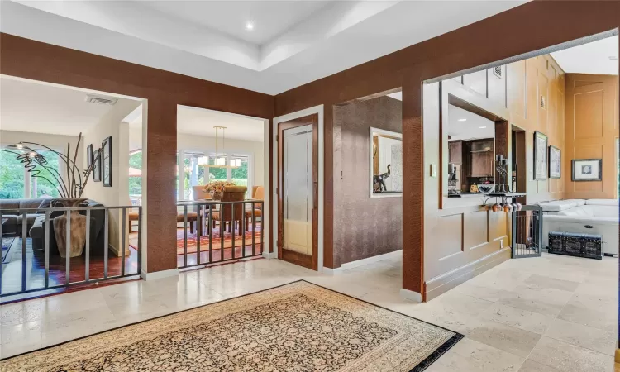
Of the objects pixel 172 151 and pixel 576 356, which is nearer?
pixel 576 356

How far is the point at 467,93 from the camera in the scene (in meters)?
3.61

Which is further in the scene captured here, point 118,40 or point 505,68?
point 505,68

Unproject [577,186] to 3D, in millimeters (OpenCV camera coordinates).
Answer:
(6611, 10, 7520)

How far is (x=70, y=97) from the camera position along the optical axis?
4695 mm

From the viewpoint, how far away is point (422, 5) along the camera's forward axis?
2.30m

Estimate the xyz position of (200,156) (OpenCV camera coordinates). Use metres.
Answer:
(-3.13, -0.84, 8.70)

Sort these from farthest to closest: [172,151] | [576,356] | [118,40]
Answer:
[172,151] > [118,40] > [576,356]

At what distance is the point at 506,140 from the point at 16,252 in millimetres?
8177

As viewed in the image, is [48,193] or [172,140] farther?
[48,193]

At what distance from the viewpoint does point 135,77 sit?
3.40m

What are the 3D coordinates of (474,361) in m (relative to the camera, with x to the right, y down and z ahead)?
(1.03, 1.09, 1.89)

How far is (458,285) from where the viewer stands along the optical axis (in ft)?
11.1

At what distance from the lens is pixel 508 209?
162 inches

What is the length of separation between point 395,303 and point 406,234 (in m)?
0.66

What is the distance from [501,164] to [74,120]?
794 cm

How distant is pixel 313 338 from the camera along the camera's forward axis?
216cm

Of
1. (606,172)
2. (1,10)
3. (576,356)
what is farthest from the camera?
(606,172)

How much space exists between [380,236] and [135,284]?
3285 mm

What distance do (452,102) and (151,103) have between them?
351cm

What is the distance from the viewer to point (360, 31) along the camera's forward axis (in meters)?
2.73

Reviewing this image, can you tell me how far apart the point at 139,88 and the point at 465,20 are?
11.0 ft

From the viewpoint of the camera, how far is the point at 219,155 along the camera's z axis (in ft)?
29.7
